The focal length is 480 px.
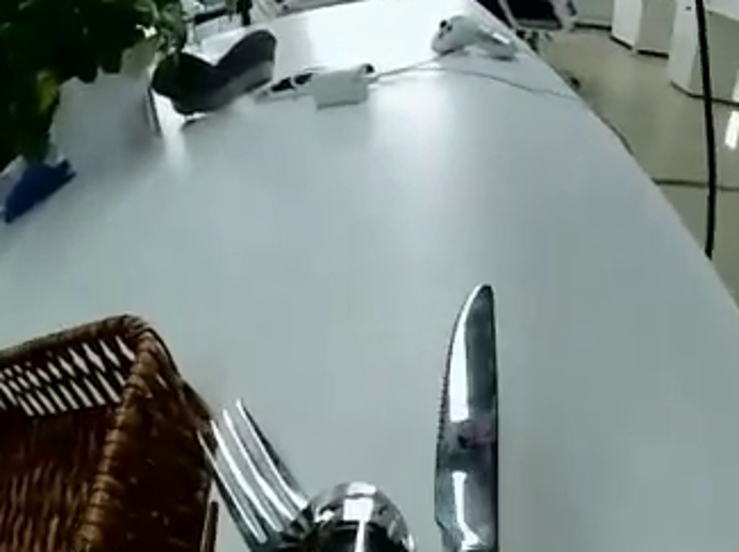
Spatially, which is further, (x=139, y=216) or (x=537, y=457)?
(x=139, y=216)

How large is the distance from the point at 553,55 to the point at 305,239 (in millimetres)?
3840

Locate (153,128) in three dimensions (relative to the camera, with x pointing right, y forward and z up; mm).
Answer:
(-289, 570, 208)

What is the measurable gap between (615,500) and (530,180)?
0.214m

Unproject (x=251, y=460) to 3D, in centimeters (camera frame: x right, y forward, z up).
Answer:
(-4.6, 16.5, -6.5)

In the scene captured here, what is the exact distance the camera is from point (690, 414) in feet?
0.472

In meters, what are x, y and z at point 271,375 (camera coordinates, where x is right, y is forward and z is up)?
(-0.042, 0.197, -0.040)

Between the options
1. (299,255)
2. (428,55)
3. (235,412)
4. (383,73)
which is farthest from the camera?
(428,55)

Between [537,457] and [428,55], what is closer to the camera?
[537,457]

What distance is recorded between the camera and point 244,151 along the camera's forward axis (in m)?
0.418

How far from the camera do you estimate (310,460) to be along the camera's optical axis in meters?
0.162

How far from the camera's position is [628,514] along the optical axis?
12.1cm

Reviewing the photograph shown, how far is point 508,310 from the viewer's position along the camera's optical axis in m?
0.202

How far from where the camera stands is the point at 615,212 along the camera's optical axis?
0.830 ft

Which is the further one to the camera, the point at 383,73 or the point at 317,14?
the point at 317,14

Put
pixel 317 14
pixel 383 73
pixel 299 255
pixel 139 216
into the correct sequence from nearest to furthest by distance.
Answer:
pixel 299 255 → pixel 139 216 → pixel 383 73 → pixel 317 14

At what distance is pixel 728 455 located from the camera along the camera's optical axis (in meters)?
0.127

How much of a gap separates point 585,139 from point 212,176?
0.977 feet

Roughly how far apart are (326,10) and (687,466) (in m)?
1.615

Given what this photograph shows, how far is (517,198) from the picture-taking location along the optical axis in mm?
275

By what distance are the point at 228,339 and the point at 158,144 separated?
406 millimetres

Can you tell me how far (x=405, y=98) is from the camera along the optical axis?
45.5 centimetres

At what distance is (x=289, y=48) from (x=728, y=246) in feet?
4.830
